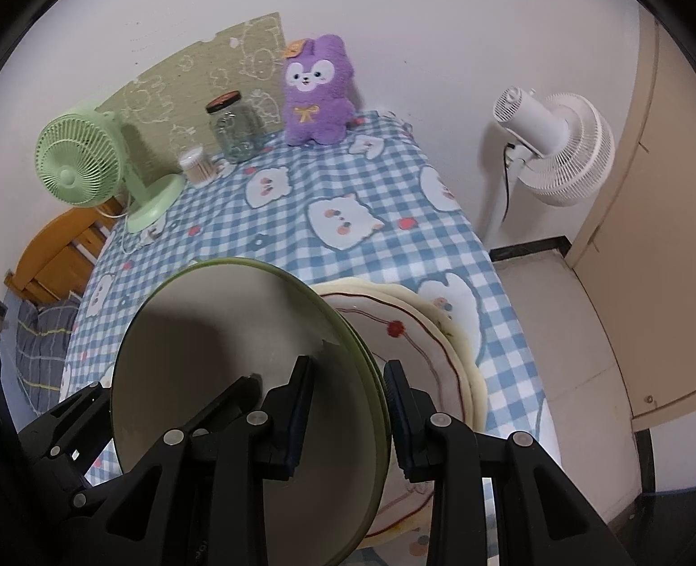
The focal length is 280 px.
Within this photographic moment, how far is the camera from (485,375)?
0.679ft

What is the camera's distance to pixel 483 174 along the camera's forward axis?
0.70 m

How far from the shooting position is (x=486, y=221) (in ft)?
2.87

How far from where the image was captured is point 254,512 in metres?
0.04

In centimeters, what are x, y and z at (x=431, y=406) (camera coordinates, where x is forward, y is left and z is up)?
(8.3, -2.8, -4.1)

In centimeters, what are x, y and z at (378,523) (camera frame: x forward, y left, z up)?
(11.9, -1.9, -14.4)

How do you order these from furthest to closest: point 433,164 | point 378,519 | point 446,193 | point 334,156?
point 433,164 > point 334,156 > point 446,193 > point 378,519

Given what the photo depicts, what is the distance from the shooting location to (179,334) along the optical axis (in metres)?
0.12

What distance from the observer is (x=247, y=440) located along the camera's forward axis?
0.07m

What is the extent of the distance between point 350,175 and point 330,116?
0.14m

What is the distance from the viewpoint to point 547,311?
93.2cm

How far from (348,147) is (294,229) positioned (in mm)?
208

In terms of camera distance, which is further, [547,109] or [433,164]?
[433,164]

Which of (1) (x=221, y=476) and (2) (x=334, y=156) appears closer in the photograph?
(1) (x=221, y=476)

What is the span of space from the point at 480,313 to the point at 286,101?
466 mm

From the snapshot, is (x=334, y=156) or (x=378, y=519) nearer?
(x=378, y=519)

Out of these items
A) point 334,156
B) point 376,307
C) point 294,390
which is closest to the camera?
point 294,390

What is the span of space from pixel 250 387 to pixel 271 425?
56 millimetres

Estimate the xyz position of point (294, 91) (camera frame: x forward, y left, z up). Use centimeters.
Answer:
(39.5, 9.3, 33.7)

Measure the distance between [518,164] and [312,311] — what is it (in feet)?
2.03

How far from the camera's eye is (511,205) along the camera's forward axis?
845mm

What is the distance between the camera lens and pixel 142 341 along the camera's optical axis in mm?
105

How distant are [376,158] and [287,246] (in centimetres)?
20.5
